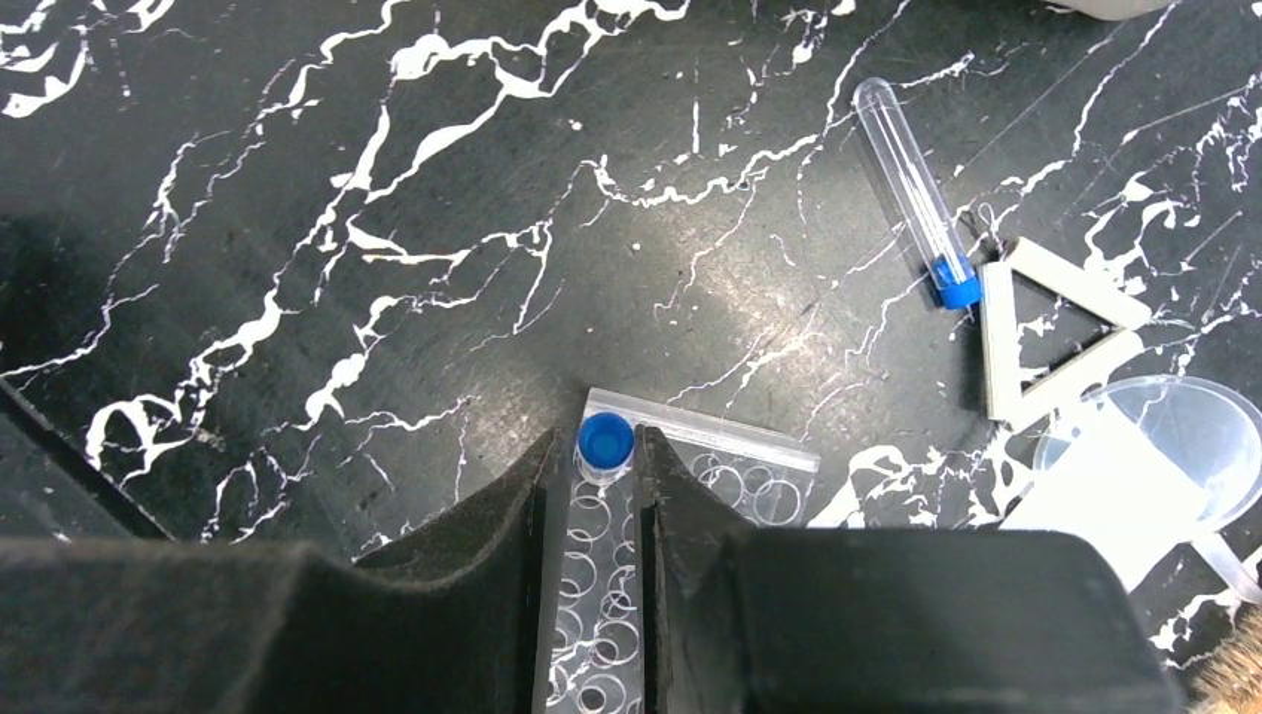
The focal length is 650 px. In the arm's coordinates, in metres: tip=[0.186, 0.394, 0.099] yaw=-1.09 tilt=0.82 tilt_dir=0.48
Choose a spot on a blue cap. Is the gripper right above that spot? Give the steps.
Blue cap: pixel (606, 438)
Going straight down, the gripper lands at: (598, 439)
Error right in the picture ≈ 0.002 m
Error up in the picture ≈ 0.001 m
Picture right, in the arm's axes = (cos(yaw), sin(yaw)) = (cos(-1.09), sin(-1.09)) = (0.462, -0.887)
Picture up, in the arm's axes = (-sin(yaw), cos(yaw)) = (0.887, 0.462)
Move = error right × picture right + error up × picture up = 0.002 × (0.462, -0.887) + 0.001 × (0.887, 0.462) = (0.002, -0.001) m
New position = tip + move = (0.186, 0.394) + (0.002, -0.001) = (0.188, 0.393) m
Length of the move = √(0.002² + (-0.001)²) = 0.002 m
Lined up (within 0.02 m)? 0.002 < 0.02, so yes
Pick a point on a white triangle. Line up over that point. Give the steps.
White triangle: pixel (1014, 408)
Going straight down, the gripper lands at: (598, 439)
Error right in the picture ≈ 0.142 m
Error up in the picture ≈ -0.003 m
Picture right, in the arm's axes = (cos(yaw), sin(yaw)) = (cos(-1.09), sin(-1.09)) = (0.462, -0.887)
Picture up, in the arm's axes = (-sin(yaw), cos(yaw)) = (0.887, 0.462)
Move = error right × picture right + error up × picture up = 0.142 × (0.462, -0.887) + (-0.003) × (0.887, 0.462) = (0.063, -0.127) m
New position = tip + move = (0.186, 0.394) + (0.063, -0.127) = (0.249, 0.267) m
Length of the move = √(0.063² + (-0.127)²) = 0.142 m
Already lined up (within 0.02 m)? 0.142 ≥ 0.02, so no
